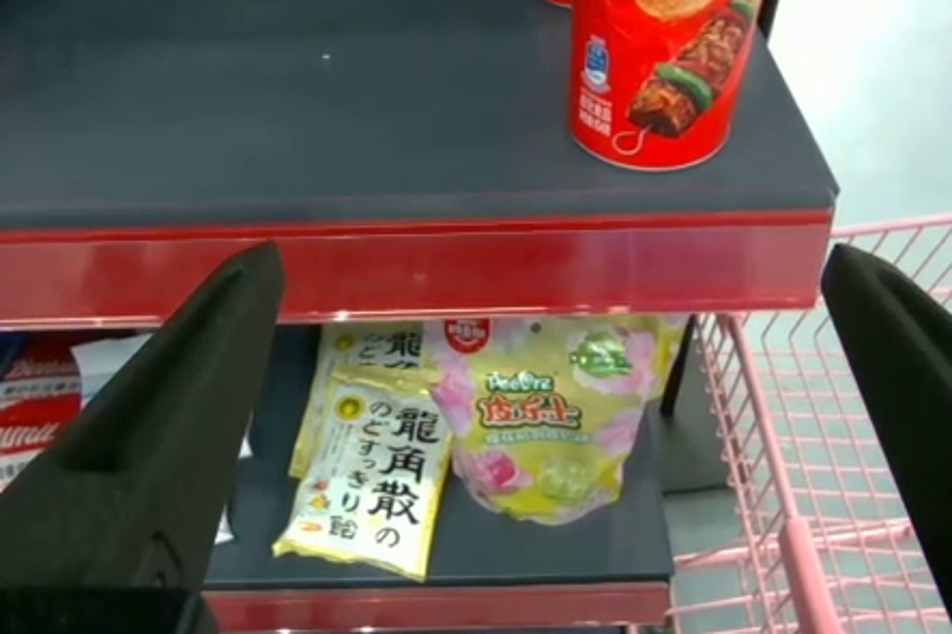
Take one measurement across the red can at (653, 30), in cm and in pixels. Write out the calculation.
True span ≈ 6.4 cm
Edge pixels: (572, 22), (752, 41)
Span in pixels = sqrt((752 - 572)^2 + (41 - 22)^2) = 181 px
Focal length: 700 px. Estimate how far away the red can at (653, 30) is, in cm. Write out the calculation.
Depth = focal length * true span / span in pixels = 700 * 6.4 / 181 = 24.8 cm
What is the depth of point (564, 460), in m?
0.564
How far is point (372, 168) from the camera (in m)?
0.284
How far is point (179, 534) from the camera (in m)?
0.085
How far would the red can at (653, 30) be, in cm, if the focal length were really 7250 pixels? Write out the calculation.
Depth = focal length * true span / span in pixels = 7250 * 6.4 / 181 = 256.4 cm
